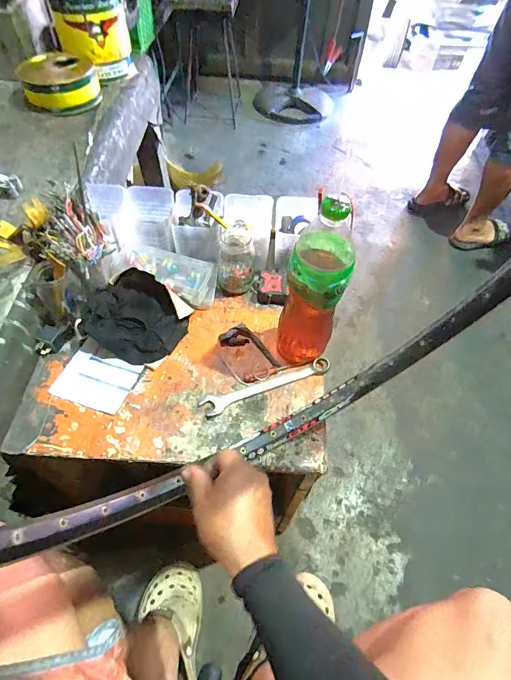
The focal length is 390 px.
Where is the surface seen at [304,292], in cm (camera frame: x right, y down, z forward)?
(6.1, -6.0, 49.2)

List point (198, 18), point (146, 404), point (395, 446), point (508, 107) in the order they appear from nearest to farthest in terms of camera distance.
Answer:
point (146, 404), point (395, 446), point (508, 107), point (198, 18)

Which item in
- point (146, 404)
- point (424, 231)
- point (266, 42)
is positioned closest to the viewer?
point (146, 404)

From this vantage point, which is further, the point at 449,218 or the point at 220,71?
the point at 220,71

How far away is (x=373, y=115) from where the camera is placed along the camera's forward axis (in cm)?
213.0

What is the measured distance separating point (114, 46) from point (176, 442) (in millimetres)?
949

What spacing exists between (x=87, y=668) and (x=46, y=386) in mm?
352

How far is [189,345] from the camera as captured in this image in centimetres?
62.8

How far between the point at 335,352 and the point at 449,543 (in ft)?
1.795

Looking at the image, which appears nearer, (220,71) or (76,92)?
(76,92)

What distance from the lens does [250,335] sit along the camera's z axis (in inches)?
25.07

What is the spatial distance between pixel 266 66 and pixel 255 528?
249.7 centimetres

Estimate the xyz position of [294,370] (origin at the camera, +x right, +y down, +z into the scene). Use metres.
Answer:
(0.060, 0.047, 0.609)

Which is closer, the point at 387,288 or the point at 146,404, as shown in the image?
the point at 146,404

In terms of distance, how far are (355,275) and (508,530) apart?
2.871ft

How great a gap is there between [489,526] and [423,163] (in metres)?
1.570

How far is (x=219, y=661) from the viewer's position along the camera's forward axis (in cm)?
80.3

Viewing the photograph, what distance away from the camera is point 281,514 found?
28.35 inches

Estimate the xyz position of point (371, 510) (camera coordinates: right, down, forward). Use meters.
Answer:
(0.281, 0.415, 0.950)

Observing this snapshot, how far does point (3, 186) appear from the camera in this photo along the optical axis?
69.8cm

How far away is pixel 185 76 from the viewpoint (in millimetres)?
1957

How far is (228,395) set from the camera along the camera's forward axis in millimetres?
581

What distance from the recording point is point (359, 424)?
1067 mm
